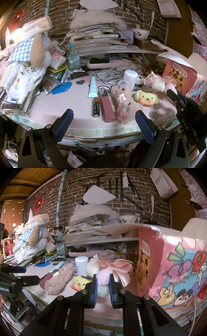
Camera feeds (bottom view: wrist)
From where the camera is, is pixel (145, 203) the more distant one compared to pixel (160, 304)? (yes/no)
yes
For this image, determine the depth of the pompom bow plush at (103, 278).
110 millimetres
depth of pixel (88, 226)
440 millimetres
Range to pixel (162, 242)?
64 millimetres
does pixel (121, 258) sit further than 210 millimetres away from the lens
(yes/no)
yes
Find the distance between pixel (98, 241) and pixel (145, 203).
608 millimetres
